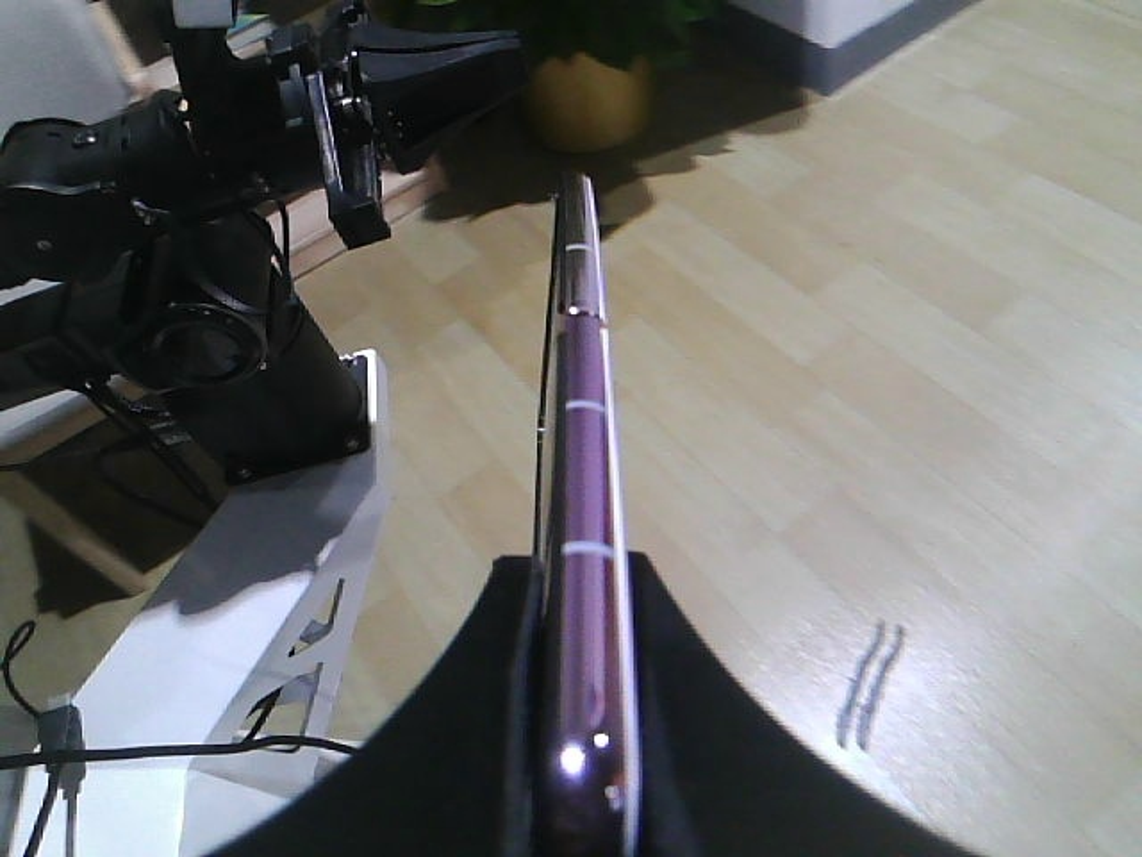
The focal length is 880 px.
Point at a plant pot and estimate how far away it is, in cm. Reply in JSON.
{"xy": [589, 106], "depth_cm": 183.8}
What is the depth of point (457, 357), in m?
1.660
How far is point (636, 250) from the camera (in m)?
1.740
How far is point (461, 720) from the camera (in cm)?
7.6
